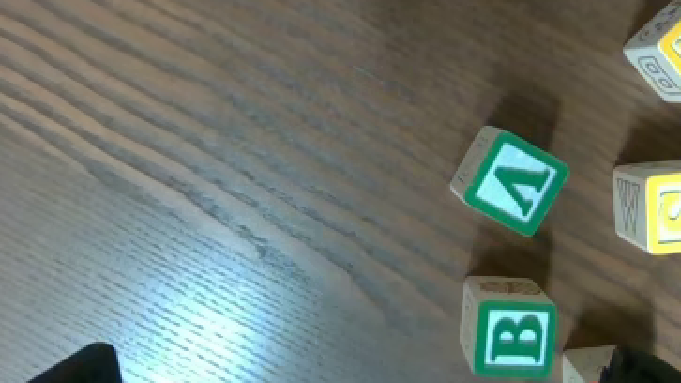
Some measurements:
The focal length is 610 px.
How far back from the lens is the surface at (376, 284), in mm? 260 mm.
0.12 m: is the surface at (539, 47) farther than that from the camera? Yes.
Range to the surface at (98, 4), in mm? 244 mm.
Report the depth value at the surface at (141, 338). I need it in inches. 10.5 in.
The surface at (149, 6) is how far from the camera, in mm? 244 mm.
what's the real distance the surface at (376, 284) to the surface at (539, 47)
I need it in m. 0.119 m.
